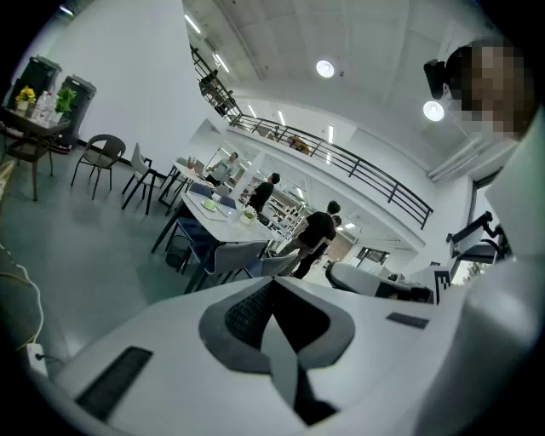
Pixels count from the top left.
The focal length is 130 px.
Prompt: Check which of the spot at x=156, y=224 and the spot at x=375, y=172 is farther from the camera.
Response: The spot at x=375, y=172

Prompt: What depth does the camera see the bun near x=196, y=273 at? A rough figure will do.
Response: Can't see any bun

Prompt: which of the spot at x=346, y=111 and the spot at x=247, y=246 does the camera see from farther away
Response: The spot at x=346, y=111

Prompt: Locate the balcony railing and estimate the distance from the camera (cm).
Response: x=375, y=184, 295 cm

